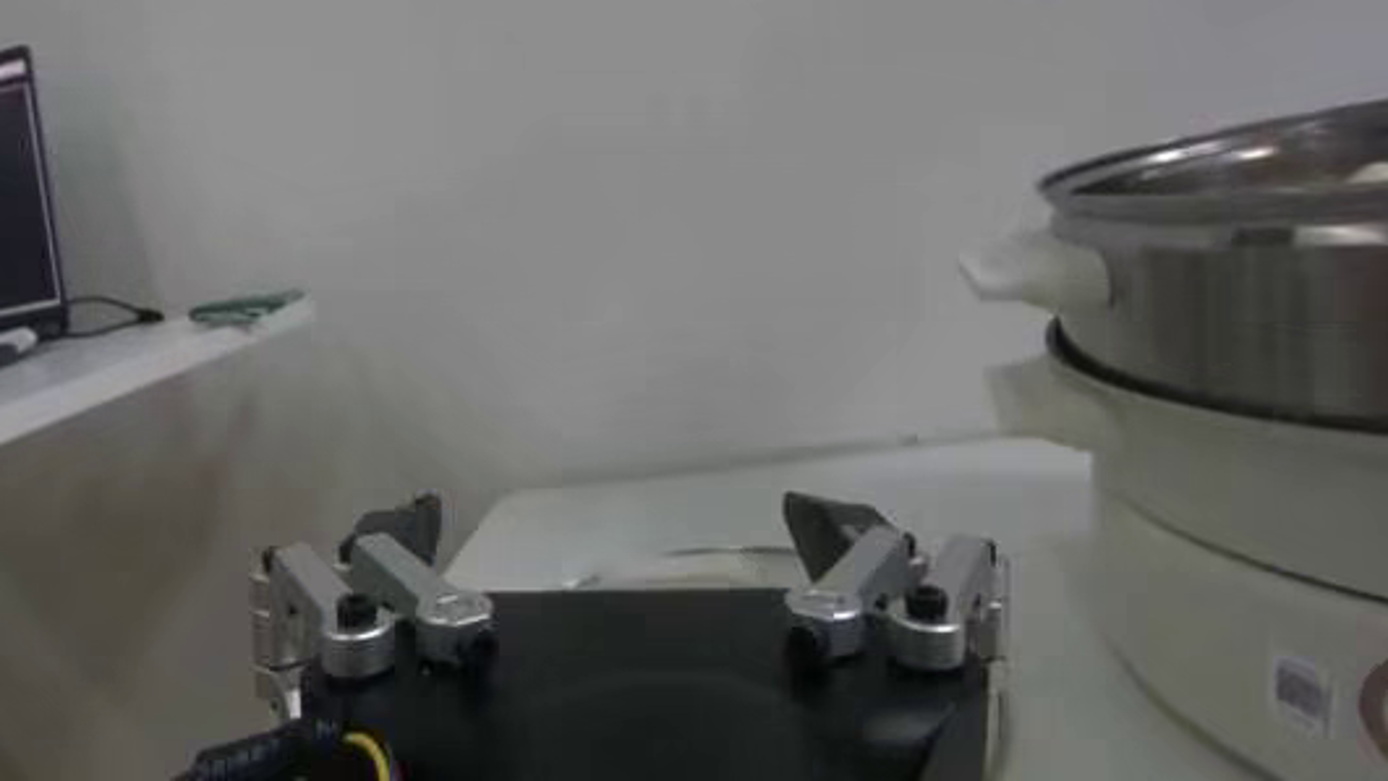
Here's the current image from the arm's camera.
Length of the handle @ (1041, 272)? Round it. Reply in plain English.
That's around 6 cm.
